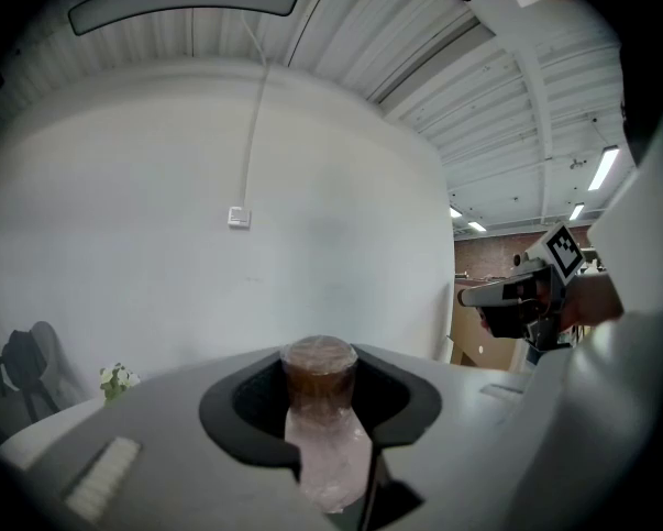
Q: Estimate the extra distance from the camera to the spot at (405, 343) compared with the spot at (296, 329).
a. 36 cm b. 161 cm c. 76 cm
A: a
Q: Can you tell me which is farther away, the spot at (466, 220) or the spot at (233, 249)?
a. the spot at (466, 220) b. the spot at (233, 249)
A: a
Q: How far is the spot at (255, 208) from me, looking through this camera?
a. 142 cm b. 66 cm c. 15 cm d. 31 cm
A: b
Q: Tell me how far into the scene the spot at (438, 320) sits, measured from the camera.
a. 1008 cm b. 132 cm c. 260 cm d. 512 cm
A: b
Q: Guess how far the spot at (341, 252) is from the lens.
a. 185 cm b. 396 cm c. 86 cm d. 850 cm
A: c
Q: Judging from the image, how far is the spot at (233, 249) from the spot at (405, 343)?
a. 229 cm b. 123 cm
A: b
